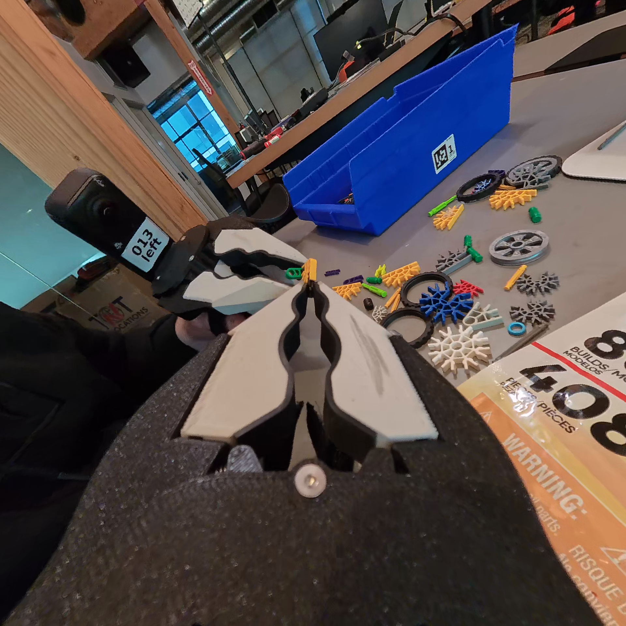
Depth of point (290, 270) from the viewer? About 6.4 in from the camera.
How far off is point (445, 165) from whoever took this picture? Looks like 13.9 in.
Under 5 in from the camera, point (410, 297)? nope
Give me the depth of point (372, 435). Maybe 2.6 in.
